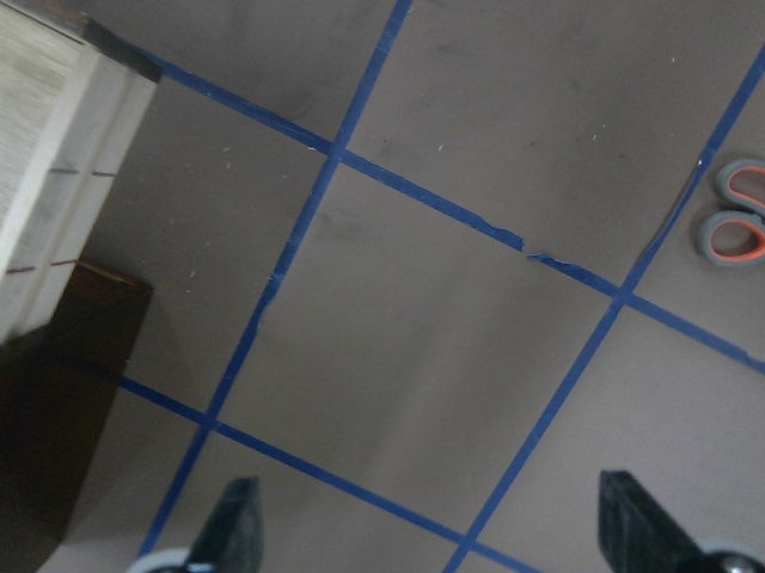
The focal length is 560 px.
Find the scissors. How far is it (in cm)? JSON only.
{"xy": [729, 178], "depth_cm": 38.7}
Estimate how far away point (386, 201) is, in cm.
40.6
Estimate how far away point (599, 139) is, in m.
0.39
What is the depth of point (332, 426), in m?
0.45
